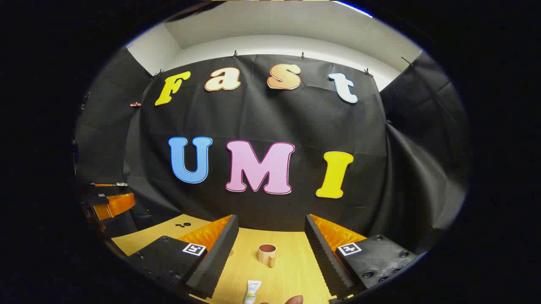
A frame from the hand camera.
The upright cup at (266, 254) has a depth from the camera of 40.8 cm.
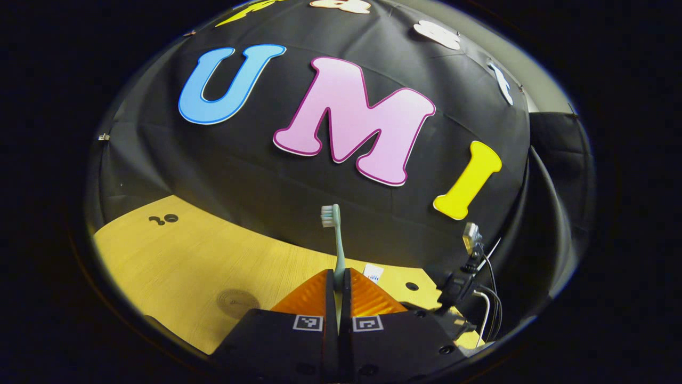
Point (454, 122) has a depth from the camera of 40.2 cm.
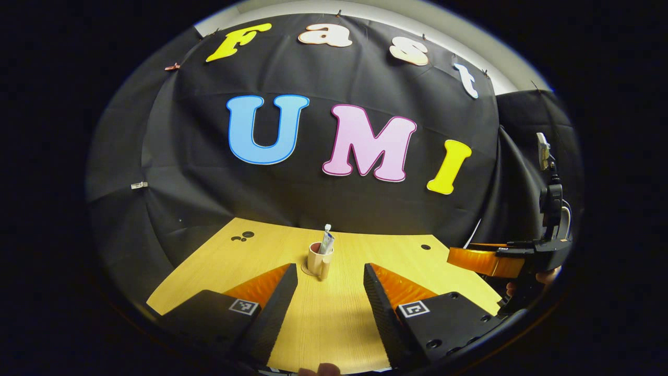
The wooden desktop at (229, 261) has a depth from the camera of 43.3 cm.
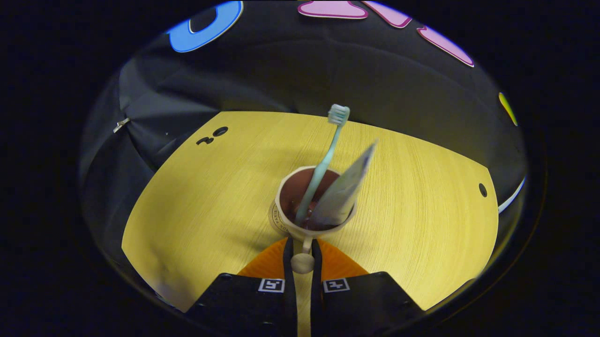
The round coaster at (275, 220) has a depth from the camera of 20.9 cm.
